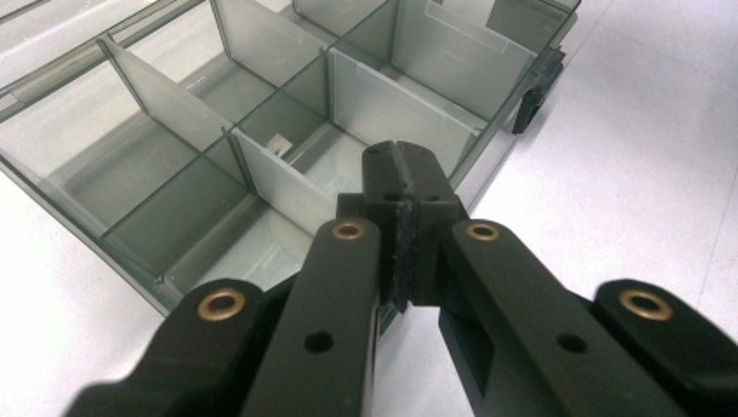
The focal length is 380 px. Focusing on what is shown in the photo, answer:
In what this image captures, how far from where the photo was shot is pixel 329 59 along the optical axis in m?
0.139

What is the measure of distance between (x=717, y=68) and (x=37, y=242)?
33.9 cm

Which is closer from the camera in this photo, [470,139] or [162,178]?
[470,139]

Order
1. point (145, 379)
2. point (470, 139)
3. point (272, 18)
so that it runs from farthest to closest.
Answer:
point (272, 18), point (470, 139), point (145, 379)

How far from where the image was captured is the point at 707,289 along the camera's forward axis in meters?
0.147

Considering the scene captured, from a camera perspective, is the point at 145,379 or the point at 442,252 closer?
the point at 145,379

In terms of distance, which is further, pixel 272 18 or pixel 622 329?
pixel 272 18

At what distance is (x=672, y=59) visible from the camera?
0.690 ft

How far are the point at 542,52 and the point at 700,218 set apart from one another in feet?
0.341

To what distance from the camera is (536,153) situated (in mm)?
172

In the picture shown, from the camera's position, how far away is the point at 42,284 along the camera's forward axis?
0.433ft

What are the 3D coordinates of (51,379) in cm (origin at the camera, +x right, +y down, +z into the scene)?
(-10.0, 5.4, 11.8)

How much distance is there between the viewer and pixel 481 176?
16.4 centimetres

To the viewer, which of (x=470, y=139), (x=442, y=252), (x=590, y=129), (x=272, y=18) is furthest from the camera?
(x=590, y=129)

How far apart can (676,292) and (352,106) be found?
0.146 metres

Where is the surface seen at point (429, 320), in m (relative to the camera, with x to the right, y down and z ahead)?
(0.022, 0.040, 0.134)

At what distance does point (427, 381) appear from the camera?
0.408ft

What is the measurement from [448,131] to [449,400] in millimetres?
89

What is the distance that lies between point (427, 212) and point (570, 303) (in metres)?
0.032

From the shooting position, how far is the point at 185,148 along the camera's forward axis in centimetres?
16.0

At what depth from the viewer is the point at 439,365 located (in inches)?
5.00

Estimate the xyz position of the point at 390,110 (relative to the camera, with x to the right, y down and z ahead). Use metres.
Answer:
(0.009, -0.036, 0.139)

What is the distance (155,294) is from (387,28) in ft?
0.458
